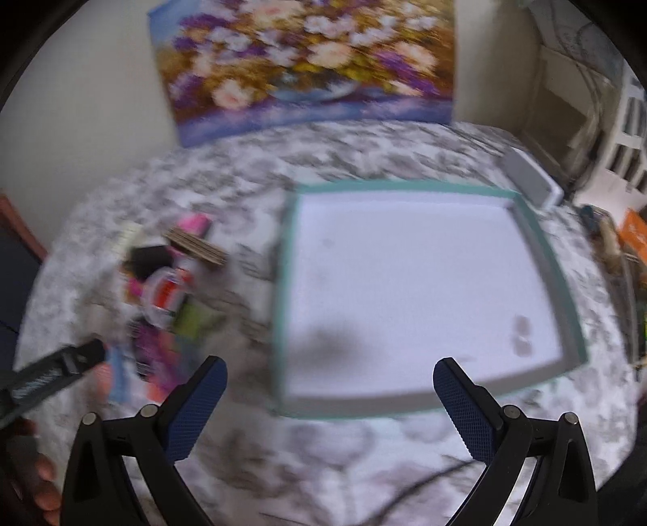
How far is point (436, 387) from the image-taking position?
0.097 meters

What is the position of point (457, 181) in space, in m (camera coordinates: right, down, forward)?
(0.185, -0.148, 0.297)

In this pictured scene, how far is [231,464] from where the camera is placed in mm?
157

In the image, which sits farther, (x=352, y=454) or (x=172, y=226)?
(x=172, y=226)

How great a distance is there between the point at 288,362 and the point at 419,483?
15.1 centimetres

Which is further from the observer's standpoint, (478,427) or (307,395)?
(307,395)

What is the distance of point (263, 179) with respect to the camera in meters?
0.328

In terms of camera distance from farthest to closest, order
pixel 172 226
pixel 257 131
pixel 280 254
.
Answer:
pixel 257 131 > pixel 172 226 > pixel 280 254

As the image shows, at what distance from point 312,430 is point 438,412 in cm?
10.1

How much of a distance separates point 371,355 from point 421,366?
1.70 inches

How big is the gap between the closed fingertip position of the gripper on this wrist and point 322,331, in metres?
0.080

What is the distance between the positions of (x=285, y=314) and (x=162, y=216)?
0.886 ft

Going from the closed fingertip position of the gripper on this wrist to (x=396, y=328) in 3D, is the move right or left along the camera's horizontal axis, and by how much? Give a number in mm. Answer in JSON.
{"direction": "right", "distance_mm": 57}

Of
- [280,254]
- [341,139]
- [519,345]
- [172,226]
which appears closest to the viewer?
[519,345]

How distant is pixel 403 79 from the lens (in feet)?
1.082

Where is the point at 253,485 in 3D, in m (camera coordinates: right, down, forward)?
(-0.061, 0.163, 0.147)

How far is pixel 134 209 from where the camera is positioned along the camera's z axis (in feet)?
1.154

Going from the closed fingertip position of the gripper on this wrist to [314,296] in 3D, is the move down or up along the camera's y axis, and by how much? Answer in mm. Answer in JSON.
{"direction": "up", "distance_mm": 26}

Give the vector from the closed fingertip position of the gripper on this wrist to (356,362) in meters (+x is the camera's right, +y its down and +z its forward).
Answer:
(0.022, 0.026, 0.064)

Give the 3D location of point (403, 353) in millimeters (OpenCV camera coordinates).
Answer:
(62, 56, 193)

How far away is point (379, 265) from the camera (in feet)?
0.774

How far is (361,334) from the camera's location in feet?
0.671

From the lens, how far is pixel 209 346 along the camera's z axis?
0.698 feet

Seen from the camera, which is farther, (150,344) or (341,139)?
(341,139)

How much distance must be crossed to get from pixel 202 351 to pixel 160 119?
0.593 metres

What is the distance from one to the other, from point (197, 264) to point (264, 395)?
172mm

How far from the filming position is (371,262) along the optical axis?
23.9 cm
